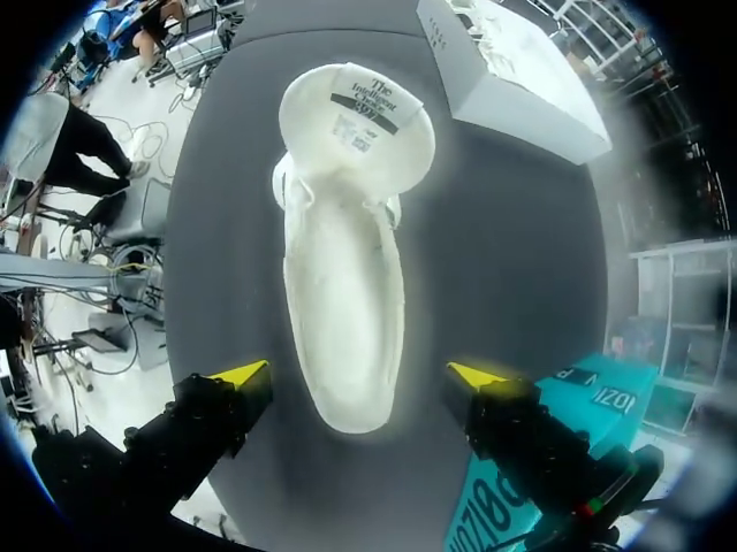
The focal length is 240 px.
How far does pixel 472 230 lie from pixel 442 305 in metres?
0.092

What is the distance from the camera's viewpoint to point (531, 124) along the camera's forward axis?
0.223 m

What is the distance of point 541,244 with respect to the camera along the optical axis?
0.859ft

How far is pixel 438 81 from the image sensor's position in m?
0.258

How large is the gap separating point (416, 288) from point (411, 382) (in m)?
0.102

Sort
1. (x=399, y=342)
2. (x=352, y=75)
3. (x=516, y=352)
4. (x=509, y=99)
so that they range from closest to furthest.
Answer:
(x=352, y=75)
(x=399, y=342)
(x=509, y=99)
(x=516, y=352)

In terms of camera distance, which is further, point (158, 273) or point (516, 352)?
point (158, 273)

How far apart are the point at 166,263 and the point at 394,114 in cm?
28.6

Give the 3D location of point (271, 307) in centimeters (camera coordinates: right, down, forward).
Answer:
(-9.0, 3.0, 23.1)

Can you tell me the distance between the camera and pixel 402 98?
77 millimetres

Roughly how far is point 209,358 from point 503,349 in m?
0.346

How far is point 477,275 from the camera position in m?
0.251

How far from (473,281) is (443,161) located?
0.144 m

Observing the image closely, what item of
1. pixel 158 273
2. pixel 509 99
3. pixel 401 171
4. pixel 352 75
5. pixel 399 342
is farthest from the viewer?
pixel 158 273

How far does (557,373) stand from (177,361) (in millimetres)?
524

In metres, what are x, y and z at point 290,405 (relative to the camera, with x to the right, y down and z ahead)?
(-0.076, 0.138, 0.229)

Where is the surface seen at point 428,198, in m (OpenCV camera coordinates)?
(0.074, -0.086, 0.249)

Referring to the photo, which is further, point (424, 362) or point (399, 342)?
point (424, 362)

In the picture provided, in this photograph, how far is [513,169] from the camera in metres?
0.262

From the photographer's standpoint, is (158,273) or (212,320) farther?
(158,273)

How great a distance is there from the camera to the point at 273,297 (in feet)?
0.760

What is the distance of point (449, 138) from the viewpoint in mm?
254

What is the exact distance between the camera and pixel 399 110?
3.32 inches
